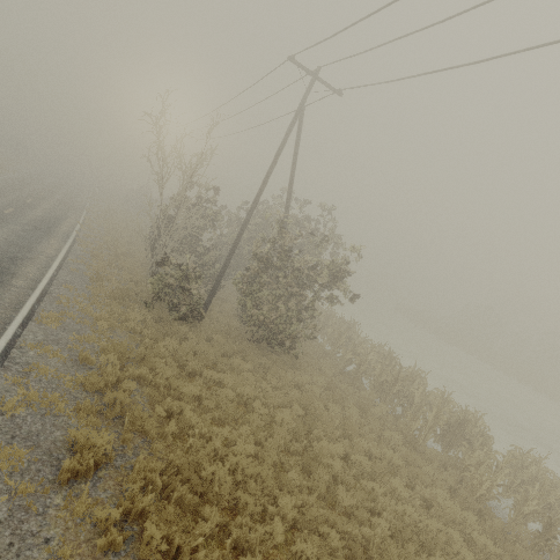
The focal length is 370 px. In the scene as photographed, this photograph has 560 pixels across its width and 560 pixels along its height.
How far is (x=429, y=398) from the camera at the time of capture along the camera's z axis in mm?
15662

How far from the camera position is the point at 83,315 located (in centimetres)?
1221

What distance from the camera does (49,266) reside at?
14804mm

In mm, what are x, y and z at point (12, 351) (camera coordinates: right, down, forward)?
(-6614, 1762, 8524)

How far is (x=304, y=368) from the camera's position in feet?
51.5

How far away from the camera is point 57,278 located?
1430 cm

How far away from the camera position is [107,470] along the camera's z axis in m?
6.49

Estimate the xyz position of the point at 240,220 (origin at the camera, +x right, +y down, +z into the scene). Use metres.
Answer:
(-2.91, -4.12, 25.90)

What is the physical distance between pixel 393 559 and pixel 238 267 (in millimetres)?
19101

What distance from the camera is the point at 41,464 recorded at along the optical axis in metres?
5.98

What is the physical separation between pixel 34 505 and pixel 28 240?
49.9ft

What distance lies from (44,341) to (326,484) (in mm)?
8241

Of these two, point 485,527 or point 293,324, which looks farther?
point 293,324

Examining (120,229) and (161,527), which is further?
(120,229)

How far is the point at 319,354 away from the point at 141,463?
13.3 meters

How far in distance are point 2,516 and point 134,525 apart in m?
1.91

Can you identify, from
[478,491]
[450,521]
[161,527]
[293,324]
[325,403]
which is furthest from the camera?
[293,324]

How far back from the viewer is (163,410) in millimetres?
8872

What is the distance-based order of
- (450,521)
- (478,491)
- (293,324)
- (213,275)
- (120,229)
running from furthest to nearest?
1. (120,229)
2. (213,275)
3. (293,324)
4. (478,491)
5. (450,521)

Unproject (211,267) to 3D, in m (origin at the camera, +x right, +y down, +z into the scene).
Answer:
(-3.92, -0.64, 20.42)

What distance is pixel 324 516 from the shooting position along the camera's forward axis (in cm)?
792

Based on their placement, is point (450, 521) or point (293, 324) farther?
point (293, 324)
